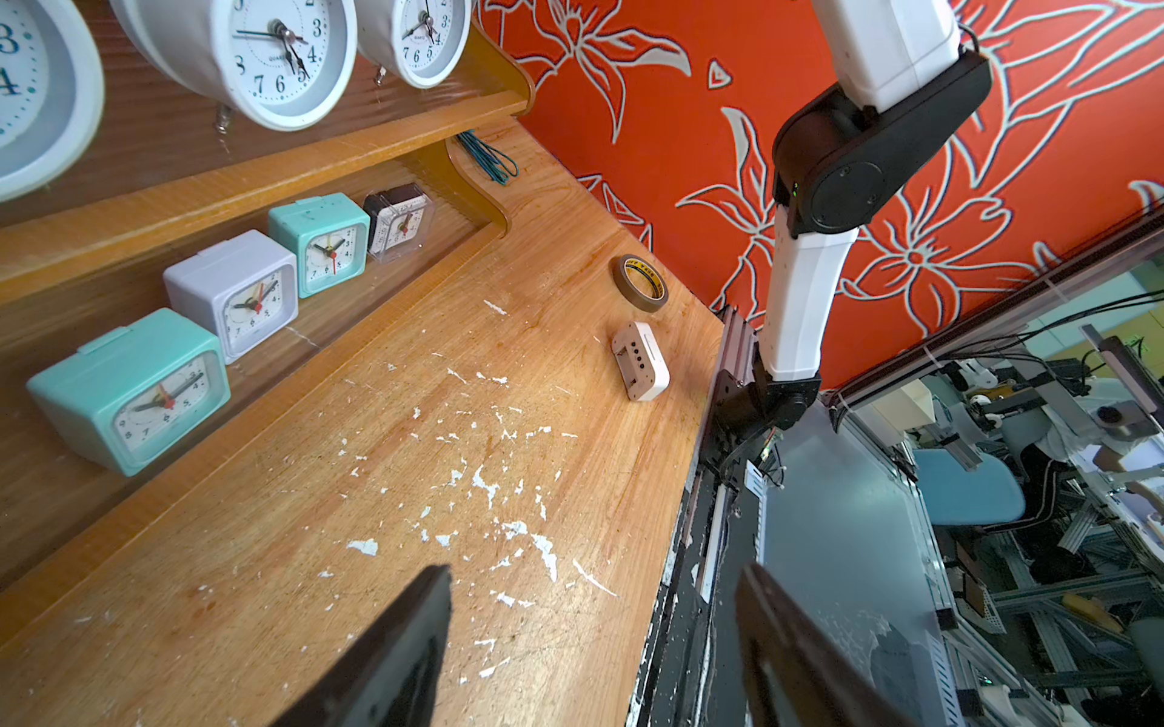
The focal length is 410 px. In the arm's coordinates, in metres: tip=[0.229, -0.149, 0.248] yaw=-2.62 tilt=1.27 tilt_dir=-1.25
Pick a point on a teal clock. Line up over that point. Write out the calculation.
Teal clock: pixel (139, 385)
Going straight down, the gripper lands at: (378, 683)
Error right in the picture ≈ -0.155 m
Error up in the picture ≈ 0.092 m
Picture right, in the arm's axes = (cos(yaw), sin(yaw)) = (cos(-2.62), sin(-2.62)) = (-0.867, -0.498)
Picture up, in the arm's axes = (-sin(yaw), cos(yaw)) = (0.498, -0.867)
Move = error right × picture right + error up × picture up = -0.155 × (-0.867, -0.498) + 0.092 × (0.498, -0.867) = (0.180, -0.003) m
New position = tip + move = (0.229, -0.149) + (0.180, -0.003) = (0.409, -0.152) m
Length of the move = √(0.180² + (-0.003)²) = 0.180 m
Lined up before moving (within 0.02 m)? 0.180 ≥ 0.02, so no
